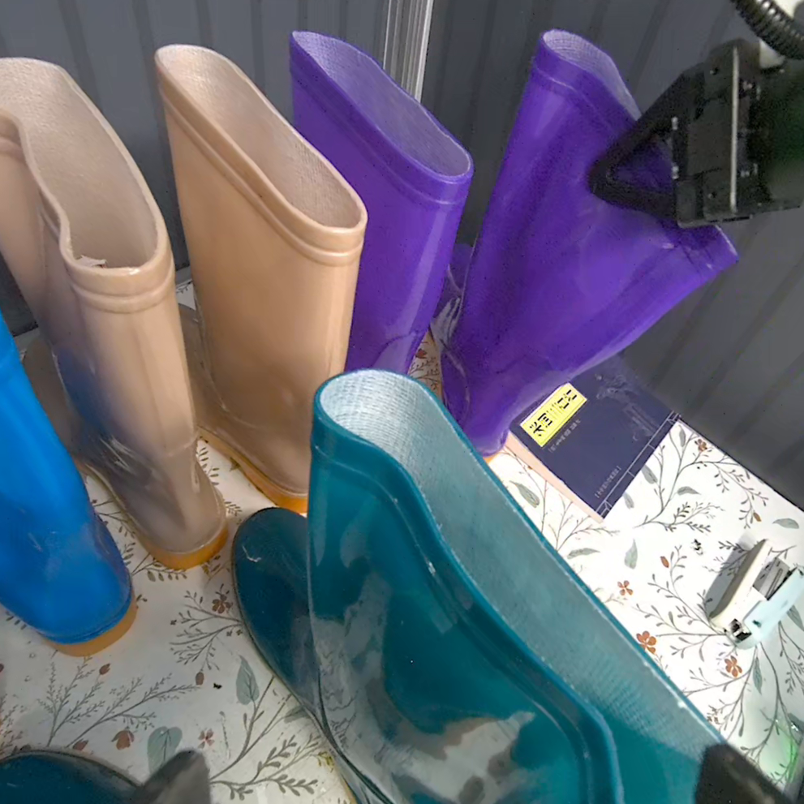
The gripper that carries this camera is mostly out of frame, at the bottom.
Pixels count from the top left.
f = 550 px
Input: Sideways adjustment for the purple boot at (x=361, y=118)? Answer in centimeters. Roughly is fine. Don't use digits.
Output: Left by five centimetres.
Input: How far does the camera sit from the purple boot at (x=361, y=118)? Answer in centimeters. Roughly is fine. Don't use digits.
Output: Thirty centimetres.
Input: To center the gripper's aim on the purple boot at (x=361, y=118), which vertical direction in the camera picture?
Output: Up.
